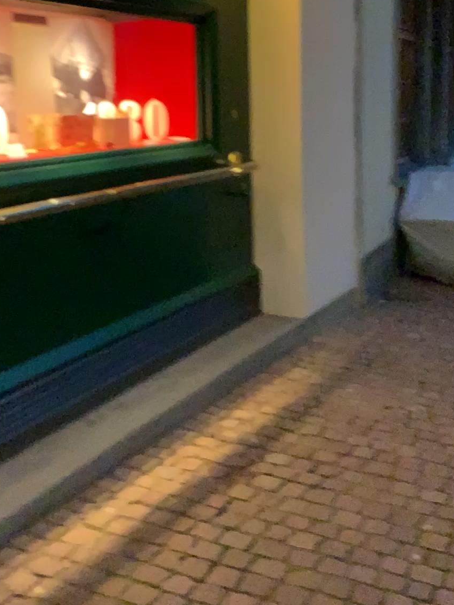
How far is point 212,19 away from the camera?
4.35 m

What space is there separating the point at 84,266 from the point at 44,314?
0.31 m

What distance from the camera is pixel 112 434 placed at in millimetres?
3448

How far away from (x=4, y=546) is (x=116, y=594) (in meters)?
0.42

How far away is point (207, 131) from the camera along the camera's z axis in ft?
14.7

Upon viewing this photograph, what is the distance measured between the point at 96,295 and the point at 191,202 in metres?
0.90

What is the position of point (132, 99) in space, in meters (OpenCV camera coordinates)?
(-0.51, -1.10, 4.51)

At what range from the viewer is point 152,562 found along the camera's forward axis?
2.66m

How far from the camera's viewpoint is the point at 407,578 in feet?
8.72

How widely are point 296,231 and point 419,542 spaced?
2.38m

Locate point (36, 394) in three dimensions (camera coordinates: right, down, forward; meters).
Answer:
(-0.72, 0.35, 3.25)

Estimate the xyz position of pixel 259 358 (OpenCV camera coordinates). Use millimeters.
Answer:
(171, 293, 4539)

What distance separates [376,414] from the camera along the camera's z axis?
3952 mm

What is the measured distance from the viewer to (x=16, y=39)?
3793 millimetres

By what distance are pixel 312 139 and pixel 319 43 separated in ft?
1.83

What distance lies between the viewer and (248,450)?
11.5 feet

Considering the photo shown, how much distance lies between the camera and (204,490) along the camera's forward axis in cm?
314
